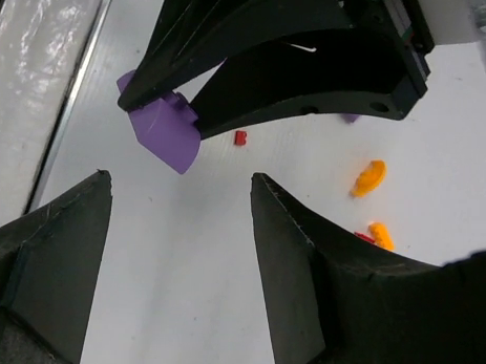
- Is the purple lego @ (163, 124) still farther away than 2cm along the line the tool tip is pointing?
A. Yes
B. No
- A.
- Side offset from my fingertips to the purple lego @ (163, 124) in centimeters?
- left 0.9cm
